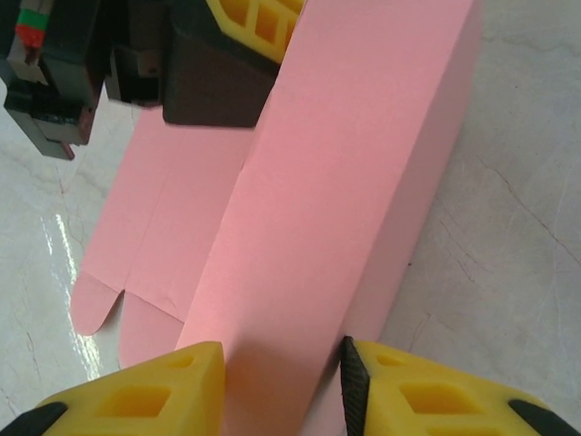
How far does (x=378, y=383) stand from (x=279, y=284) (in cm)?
3.3

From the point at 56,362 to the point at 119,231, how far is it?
0.093 meters

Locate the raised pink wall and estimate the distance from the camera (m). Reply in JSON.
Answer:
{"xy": [344, 173], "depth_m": 0.092}

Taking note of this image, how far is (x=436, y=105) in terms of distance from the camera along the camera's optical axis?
9.7cm

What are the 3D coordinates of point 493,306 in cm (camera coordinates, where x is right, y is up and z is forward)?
(8.5, -3.7, 16.6)

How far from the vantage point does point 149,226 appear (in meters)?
0.228

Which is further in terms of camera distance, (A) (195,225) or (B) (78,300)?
(B) (78,300)

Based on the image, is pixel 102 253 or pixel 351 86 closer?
pixel 351 86

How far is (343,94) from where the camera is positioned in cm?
9.4

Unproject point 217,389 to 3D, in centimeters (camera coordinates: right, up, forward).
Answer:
(-1.6, -3.8, 8.5)

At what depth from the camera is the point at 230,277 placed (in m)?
0.096

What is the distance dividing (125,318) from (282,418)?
0.551 feet

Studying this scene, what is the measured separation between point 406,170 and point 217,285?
0.176ft

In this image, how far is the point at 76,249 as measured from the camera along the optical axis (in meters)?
0.248

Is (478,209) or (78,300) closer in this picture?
(478,209)

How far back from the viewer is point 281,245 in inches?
3.68

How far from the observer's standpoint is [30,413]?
0.197 ft

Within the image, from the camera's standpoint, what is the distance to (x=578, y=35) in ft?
0.559
